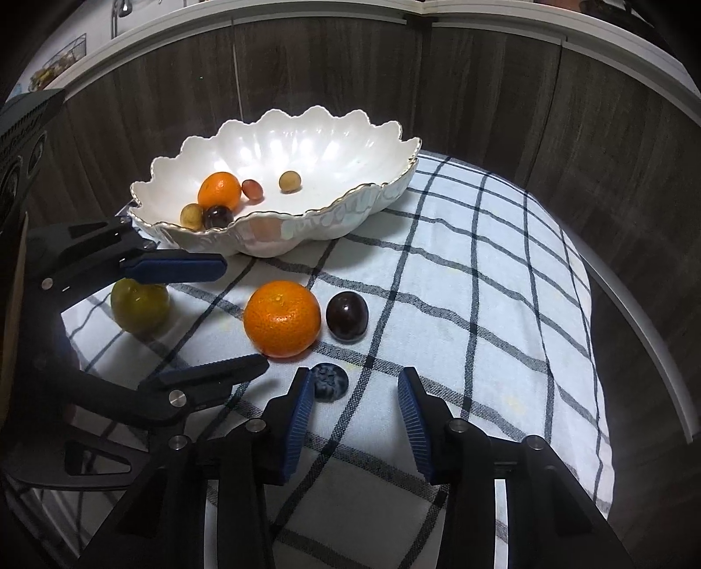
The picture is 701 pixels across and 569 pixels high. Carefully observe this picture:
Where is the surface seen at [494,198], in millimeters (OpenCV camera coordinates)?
(168, -124, 274)

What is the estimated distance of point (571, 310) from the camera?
169mm

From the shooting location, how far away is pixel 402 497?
0.102 m

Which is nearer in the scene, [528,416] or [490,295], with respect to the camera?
[528,416]

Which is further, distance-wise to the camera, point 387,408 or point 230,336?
point 230,336

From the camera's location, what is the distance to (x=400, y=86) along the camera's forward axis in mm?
515

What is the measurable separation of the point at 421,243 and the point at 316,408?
156 mm

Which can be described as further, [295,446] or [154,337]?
[154,337]

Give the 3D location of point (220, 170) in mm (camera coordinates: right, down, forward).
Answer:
(-171, -168, 286)

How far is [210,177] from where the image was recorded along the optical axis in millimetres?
213

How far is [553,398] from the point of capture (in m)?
0.122

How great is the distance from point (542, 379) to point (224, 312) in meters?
0.214

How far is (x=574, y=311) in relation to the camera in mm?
168

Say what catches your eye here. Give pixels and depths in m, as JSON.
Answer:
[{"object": "orange mandarin", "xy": [281, 318], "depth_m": 0.134}, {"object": "black-checked white cloth", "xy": [482, 307], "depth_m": 0.174}, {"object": "blueberry", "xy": [329, 382], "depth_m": 0.131}, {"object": "plum", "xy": [346, 316], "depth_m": 0.150}, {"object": "bowl", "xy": [351, 206], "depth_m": 0.155}]

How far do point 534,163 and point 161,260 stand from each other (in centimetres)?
53.4

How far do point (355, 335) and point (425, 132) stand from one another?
65.6 centimetres

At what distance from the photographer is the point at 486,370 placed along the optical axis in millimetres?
143

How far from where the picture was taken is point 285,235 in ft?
0.494
